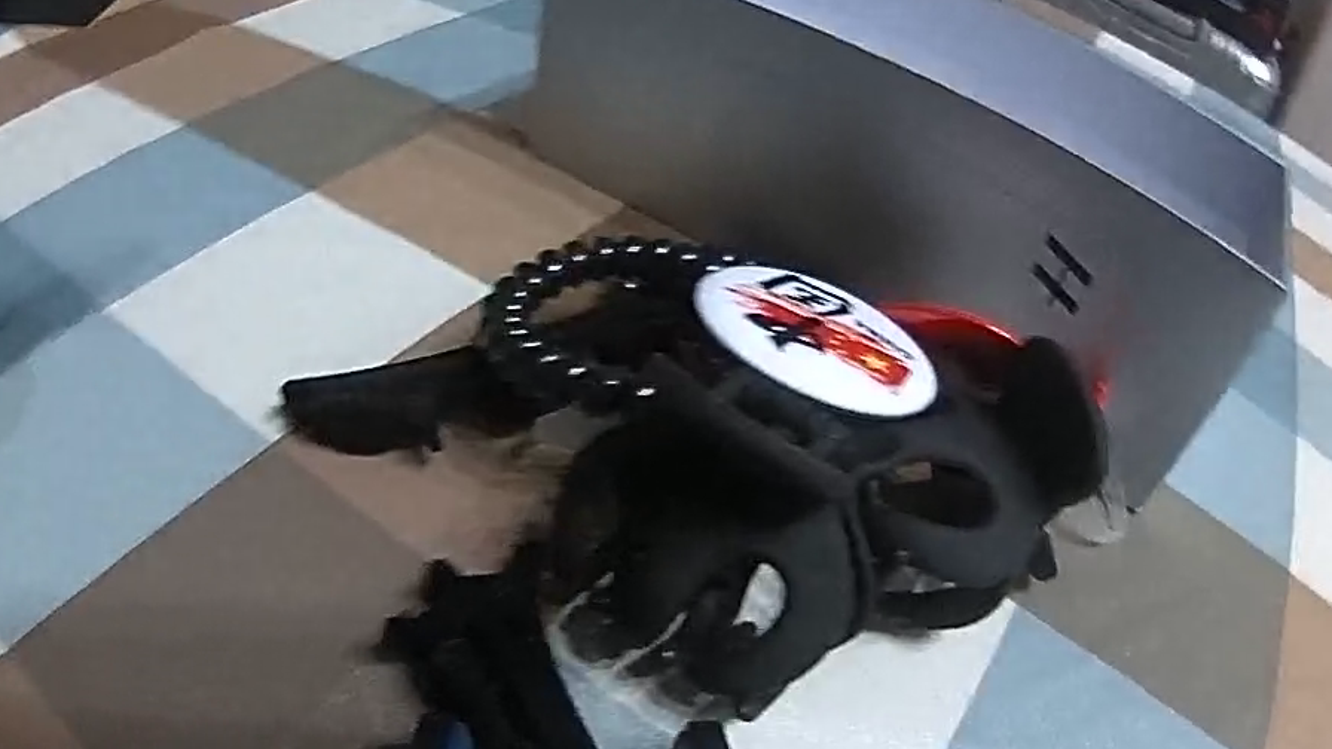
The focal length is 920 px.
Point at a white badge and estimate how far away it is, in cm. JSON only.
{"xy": [802, 332], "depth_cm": 14.1}
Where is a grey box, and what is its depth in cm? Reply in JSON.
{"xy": [785, 91], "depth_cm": 17.8}
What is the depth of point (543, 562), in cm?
15.3
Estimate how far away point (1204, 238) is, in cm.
13.5
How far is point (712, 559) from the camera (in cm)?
12.1
